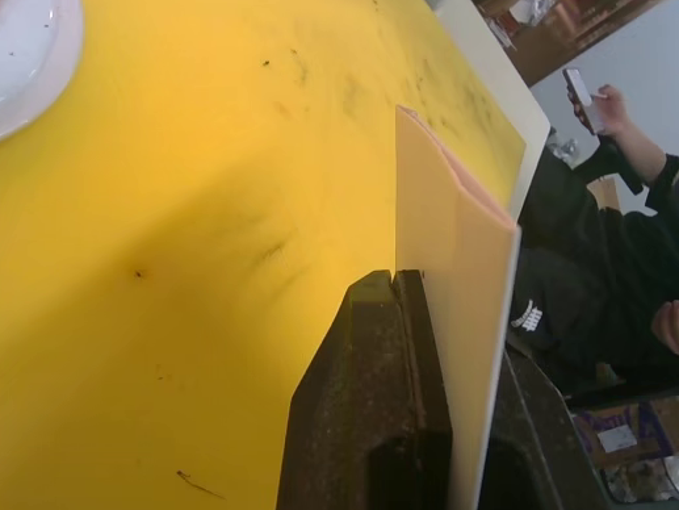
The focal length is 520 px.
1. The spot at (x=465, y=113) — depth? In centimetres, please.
36.1 centimetres or so.
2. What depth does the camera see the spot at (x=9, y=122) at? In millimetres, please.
Maybe 116 millimetres.
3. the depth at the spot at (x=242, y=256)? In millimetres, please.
The spot at (x=242, y=256) sits about 158 millimetres away.
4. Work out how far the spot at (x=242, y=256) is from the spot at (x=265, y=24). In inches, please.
~4.7 inches
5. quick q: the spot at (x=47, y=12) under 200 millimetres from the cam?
yes
